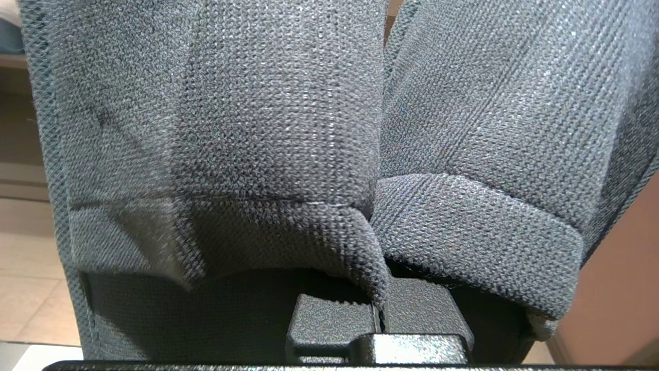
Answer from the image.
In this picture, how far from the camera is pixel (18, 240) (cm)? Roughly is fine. 87 cm.
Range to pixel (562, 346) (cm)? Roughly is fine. 74 cm.
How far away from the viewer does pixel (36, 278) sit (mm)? 790 mm.
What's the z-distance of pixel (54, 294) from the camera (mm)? 763 mm.
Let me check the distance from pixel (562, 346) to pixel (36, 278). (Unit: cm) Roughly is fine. 124 cm.
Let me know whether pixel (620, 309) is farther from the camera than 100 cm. No.
